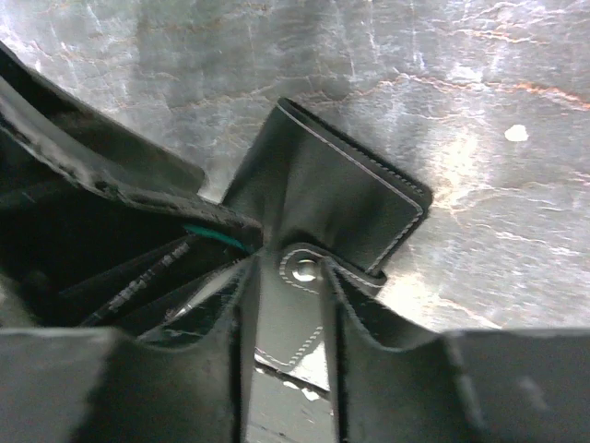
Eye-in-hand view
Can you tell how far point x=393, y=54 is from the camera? ~14.0 centimetres
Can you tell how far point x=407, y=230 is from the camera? ~14.2 centimetres
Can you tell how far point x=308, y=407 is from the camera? ~20.1 centimetres
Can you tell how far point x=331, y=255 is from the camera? ~15.1 centimetres
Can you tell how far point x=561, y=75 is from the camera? ~12.7 centimetres
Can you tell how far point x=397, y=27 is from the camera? ~13.6 centimetres
